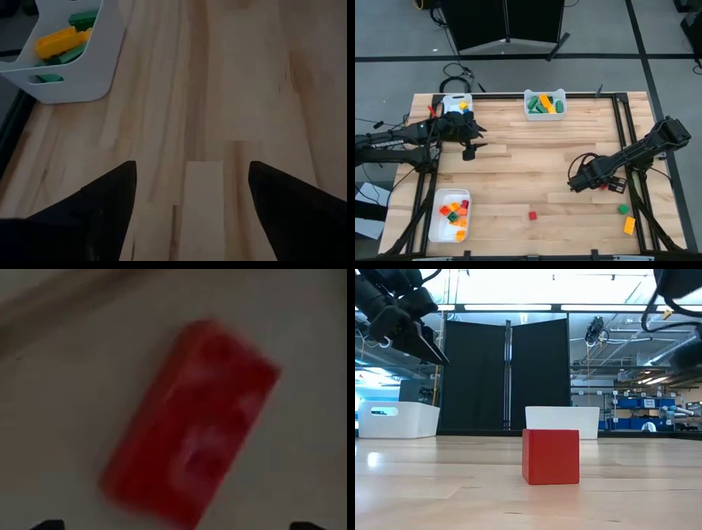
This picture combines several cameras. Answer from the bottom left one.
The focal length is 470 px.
Input: So how long's the red brick located at 190,437?
Options: 13.8 cm | 6.4 cm
Output: 6.4 cm
Input: For a 2 cm opening, is the red brick located at 190,437 narrow enough?
Options: Yes | No
Output: No
Input: Please tell me the depth of the red brick located at 190,437 as seen from the camera.
Options: 64.6 cm | 7.3 cm | 31.2 cm | 15.1 cm
Output: 15.1 cm
